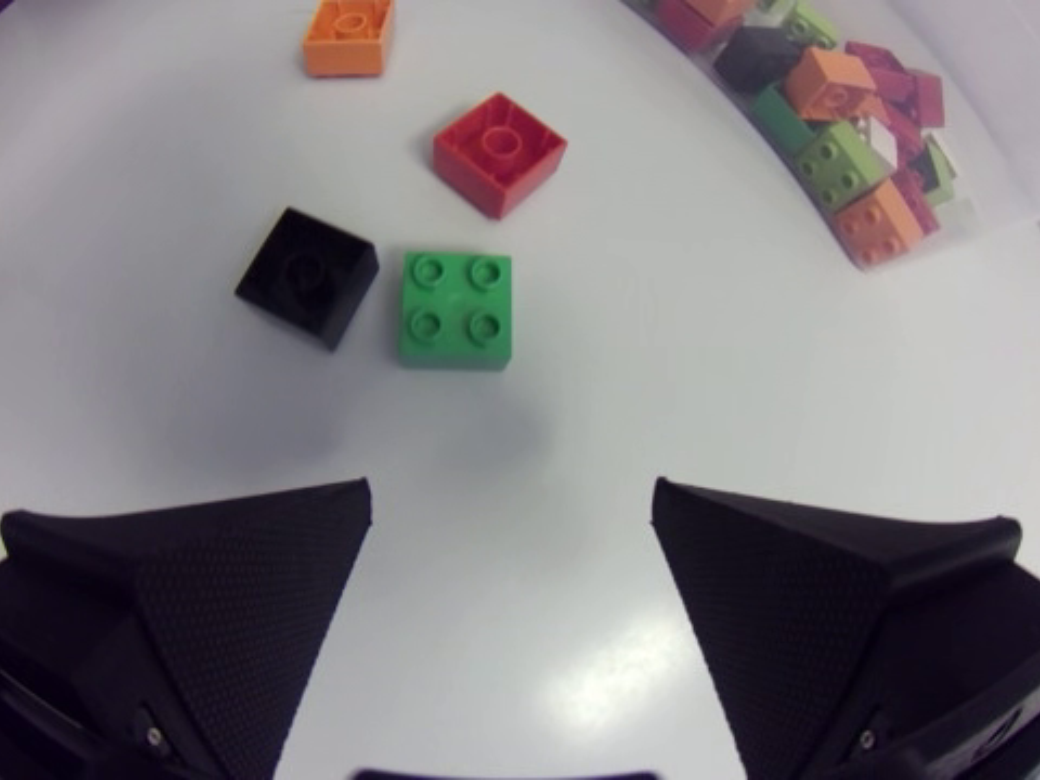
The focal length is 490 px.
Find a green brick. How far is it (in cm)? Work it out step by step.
Location: (456, 306)
Edge pixels: (455, 252), (455, 367)
Apparent size = 367 - 252 = 115 px
Real size: about 3.3 cm
Depth = focal length * real size / apparent size = 490 * 3.3 / 115 = 14.1 cm
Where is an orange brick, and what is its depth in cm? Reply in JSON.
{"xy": [345, 33], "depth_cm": 15.2}
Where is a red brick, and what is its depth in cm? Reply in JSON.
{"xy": [499, 152], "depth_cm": 15.8}
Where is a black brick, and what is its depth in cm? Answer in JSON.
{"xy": [304, 276], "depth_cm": 13.1}
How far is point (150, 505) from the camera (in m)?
0.126
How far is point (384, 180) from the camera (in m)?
0.162
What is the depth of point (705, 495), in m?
0.094
